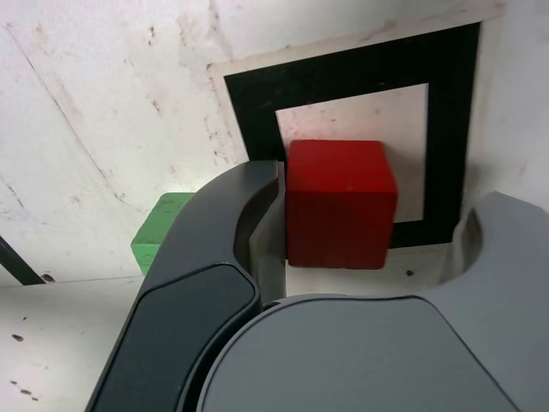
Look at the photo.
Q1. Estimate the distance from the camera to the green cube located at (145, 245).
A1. From the viewpoint of this photo, the green cube located at (145, 245) is 15.0 centimetres away.

